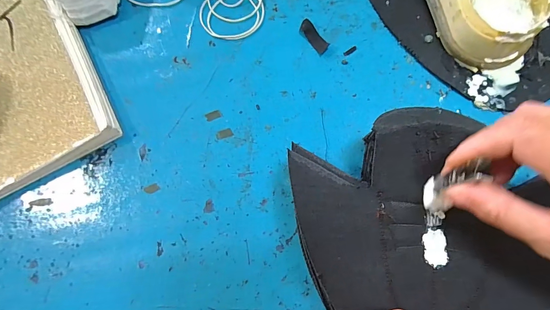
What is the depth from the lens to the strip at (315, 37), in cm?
29.7
